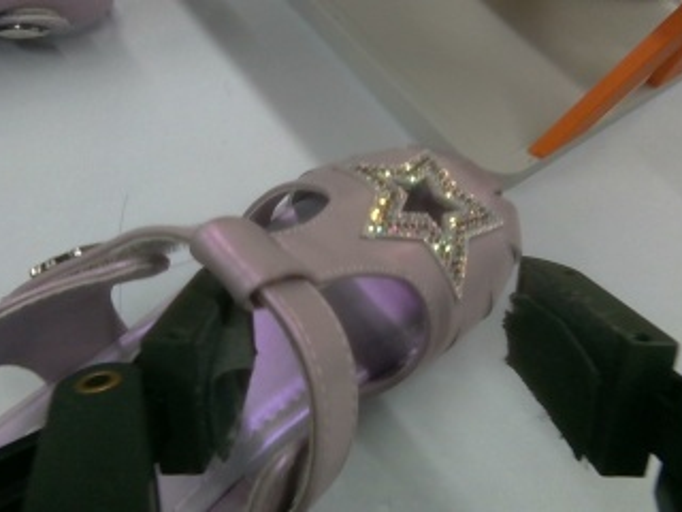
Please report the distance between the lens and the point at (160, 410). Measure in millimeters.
66
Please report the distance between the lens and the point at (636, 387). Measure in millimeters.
68
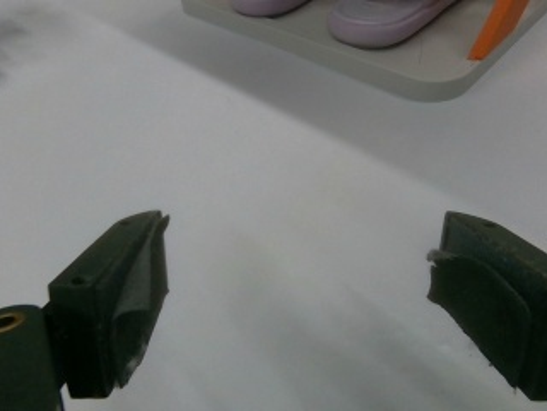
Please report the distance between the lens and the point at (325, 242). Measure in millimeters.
151
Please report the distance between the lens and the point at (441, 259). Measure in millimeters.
94
